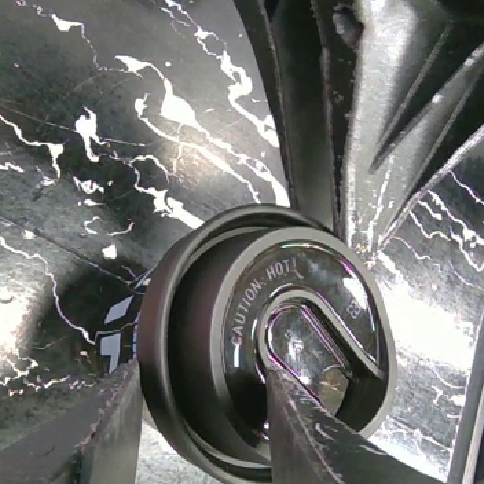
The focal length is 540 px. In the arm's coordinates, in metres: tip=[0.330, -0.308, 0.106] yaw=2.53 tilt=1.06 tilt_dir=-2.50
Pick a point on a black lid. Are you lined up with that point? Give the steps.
Black lid: pixel (219, 316)
Spot straight below the gripper: (206, 382)
Error right in the picture: about -0.003 m
Error up in the picture: about 0.016 m
Picture right, in the arm's axes = (cos(yaw), sin(yaw)) = (cos(2.53), sin(2.53)) = (-0.819, 0.574)
Picture up, in the arm's axes = (-sin(yaw), cos(yaw)) = (-0.574, -0.819)
Move = error right * picture right + error up * picture up = -0.003 * (-0.819, 0.574) + 0.016 * (-0.574, -0.819) = (-0.007, -0.015) m
Target = tip + move = (0.330, -0.308) + (-0.007, -0.015) = (0.323, -0.323) m
Length of the move = sqrt((-0.007)^2 + (-0.015)^2) = 0.017 m
Lined up (within 0.02 m)? 0.017 < 0.02, so yes
